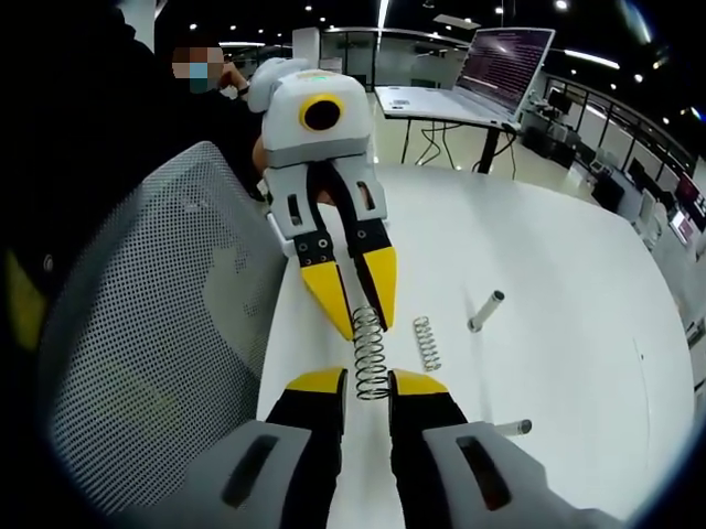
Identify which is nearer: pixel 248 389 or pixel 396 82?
pixel 248 389

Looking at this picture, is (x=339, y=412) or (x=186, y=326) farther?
(x=186, y=326)

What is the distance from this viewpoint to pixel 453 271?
270mm

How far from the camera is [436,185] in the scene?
1.330 ft

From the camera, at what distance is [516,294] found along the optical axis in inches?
9.70

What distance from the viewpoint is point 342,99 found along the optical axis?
4.18 inches

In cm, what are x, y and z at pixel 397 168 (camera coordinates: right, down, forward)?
(7.4, -21.1, 45.0)

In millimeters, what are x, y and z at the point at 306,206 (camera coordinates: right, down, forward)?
(-36, -40, 144)

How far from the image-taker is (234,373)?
7.39 inches

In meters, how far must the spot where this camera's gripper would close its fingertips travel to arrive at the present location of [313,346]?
0.097

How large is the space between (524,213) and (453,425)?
454 millimetres

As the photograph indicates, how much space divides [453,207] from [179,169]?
382mm

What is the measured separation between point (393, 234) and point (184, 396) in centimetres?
30.1

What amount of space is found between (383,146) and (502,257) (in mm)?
2650

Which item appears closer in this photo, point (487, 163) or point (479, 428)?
point (479, 428)

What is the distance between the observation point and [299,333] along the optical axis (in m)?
0.217

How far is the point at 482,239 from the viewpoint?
0.310m

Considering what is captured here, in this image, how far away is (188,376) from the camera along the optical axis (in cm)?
13.8

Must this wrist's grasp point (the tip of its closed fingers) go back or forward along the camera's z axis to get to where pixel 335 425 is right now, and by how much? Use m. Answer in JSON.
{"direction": "back", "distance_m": 0.062}

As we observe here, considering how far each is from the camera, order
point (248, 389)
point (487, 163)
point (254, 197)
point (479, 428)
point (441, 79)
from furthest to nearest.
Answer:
point (441, 79) > point (487, 163) > point (254, 197) > point (248, 389) > point (479, 428)

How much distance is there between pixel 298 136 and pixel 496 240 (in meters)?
0.310

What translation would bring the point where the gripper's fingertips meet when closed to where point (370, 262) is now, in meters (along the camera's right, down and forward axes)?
(0.001, -0.066, 0.015)

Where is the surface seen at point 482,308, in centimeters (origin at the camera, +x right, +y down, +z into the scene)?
(11.3, 3.6, 19.7)

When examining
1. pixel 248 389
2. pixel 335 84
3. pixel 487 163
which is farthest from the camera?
pixel 487 163

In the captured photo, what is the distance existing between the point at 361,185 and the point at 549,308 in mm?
281

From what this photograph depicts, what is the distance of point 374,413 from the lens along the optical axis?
0.168 metres

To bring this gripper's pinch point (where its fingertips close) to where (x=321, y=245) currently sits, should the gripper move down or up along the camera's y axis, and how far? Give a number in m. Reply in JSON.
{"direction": "up", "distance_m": 0.076}
